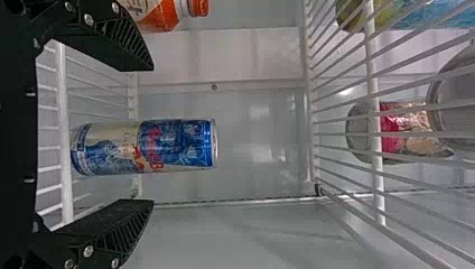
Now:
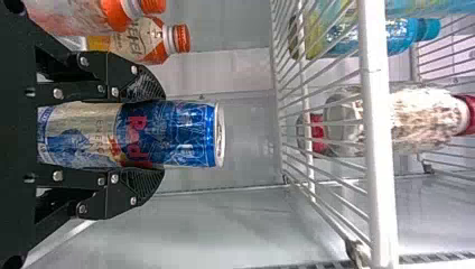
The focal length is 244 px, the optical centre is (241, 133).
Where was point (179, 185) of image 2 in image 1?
[185, 194]
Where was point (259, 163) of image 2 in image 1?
[284, 168]
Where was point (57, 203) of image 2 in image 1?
on the gripper
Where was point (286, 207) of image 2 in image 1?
[335, 230]
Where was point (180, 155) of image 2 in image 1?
moved
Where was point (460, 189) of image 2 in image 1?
out of view
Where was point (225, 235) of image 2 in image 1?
out of view
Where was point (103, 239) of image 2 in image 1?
out of view
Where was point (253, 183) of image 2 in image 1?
[276, 193]
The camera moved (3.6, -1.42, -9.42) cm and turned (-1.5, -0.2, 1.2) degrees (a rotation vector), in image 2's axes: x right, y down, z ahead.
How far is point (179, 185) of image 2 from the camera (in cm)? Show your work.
Match in image 1: (185, 194)
Lens distortion: small
With the camera's turn undone = (185, 194) rotated by (1.5, 0.2, -1.2) degrees = (187, 188)
Parallax in x = 187 - 179 = 8 px, too small to triangulate
Depth ≈ 48.8 cm
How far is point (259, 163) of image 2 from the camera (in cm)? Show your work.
Match in image 1: (284, 168)
Lens distortion: small
With the camera's turn undone = (284, 168) rotated by (1.5, 0.2, -1.2) degrees = (285, 161)
Parallax in x = 285 - 259 = 26 px
Pixels from centre = 285 - 241 = 44 px
Depth = (focal length · move right - pixels from centre · move ahead) / parallax = (244 · 3.6 - 44 · (-9.42)) / 26 = (878.4 - (-414.48)) / 26 = 1292.88 / 26 = 49.7 cm
